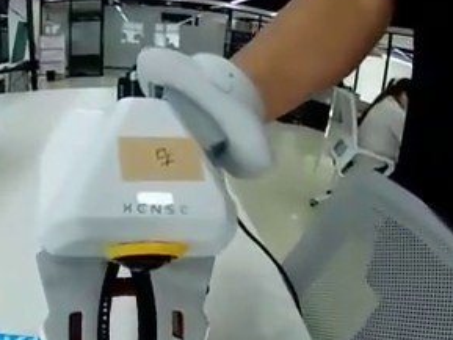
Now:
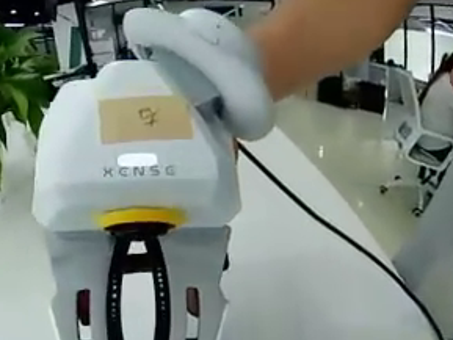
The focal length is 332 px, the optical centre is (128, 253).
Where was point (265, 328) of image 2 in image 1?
[132, 321]
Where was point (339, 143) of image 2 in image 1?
[280, 157]
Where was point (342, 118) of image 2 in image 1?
[285, 133]
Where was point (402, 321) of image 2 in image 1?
[279, 325]
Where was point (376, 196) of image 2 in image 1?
[307, 209]
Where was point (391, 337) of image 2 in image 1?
[264, 339]
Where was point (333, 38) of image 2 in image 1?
moved
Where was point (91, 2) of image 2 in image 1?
out of view
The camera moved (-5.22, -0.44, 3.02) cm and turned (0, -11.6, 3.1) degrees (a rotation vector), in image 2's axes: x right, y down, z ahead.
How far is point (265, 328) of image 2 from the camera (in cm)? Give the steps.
In image 1: (132, 321)
Lens distortion: too large to triangulate
Depth: about 26.8 cm
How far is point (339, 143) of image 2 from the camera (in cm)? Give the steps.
In image 1: (280, 157)
Lens distortion: too large to triangulate
Depth: about 271.0 cm
